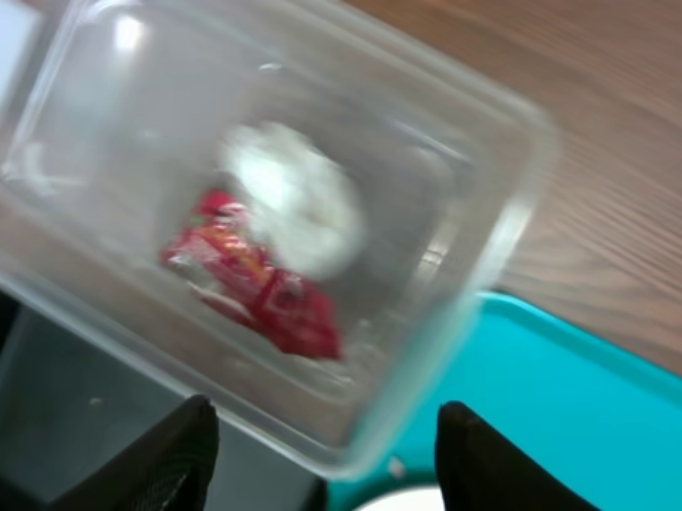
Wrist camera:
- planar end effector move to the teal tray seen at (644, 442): 20.0cm to the right and 16.0cm down
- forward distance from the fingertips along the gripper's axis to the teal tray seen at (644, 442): 13.8cm
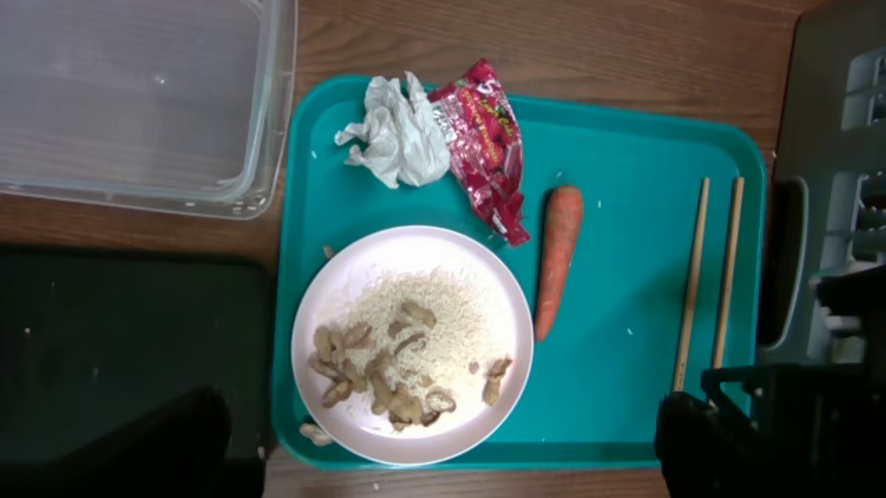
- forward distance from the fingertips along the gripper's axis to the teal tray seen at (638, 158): 32.1cm
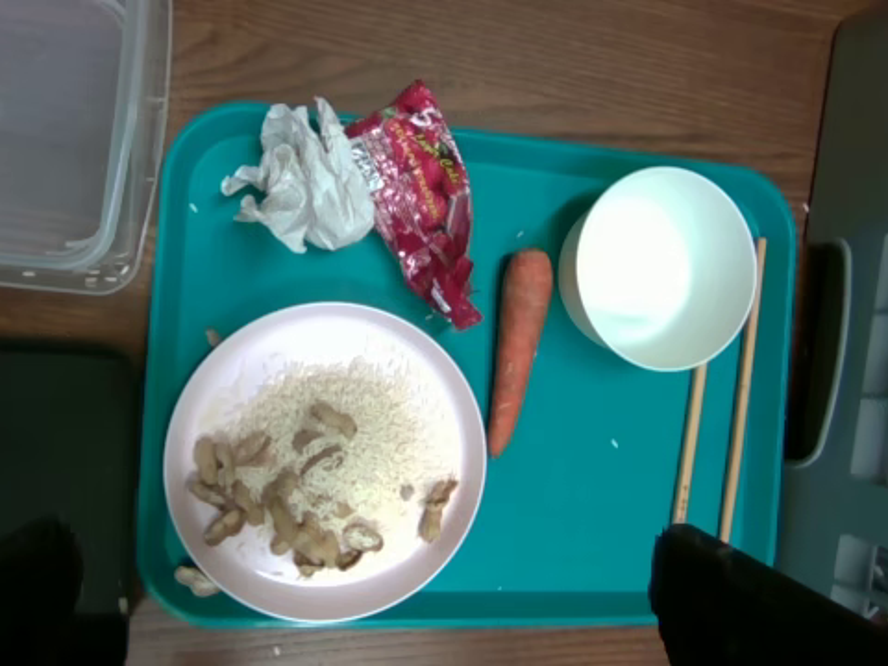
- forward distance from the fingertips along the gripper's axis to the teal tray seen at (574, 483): 24.0cm
